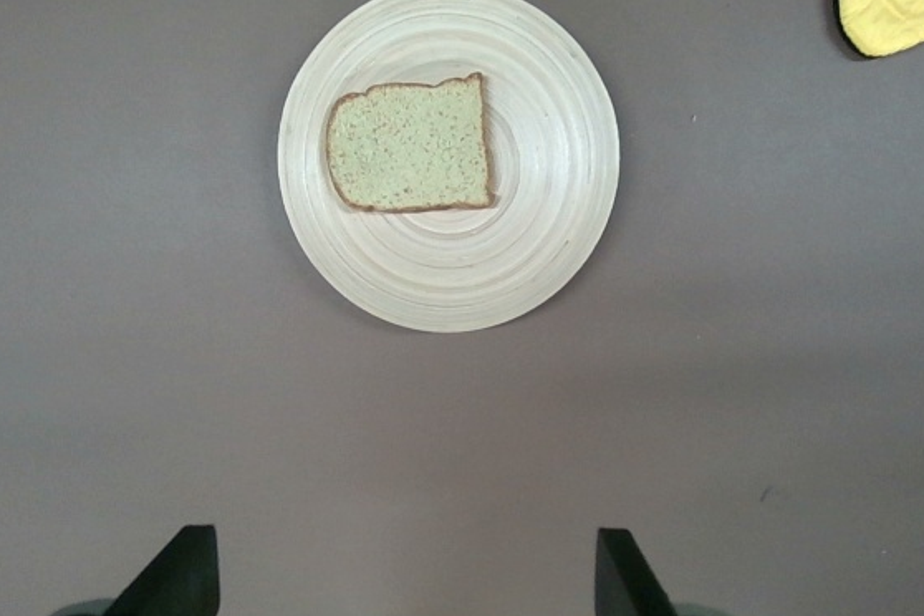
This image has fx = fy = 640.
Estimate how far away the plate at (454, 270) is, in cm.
55.6
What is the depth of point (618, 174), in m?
0.559
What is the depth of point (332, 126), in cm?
56.4
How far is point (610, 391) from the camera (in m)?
0.631
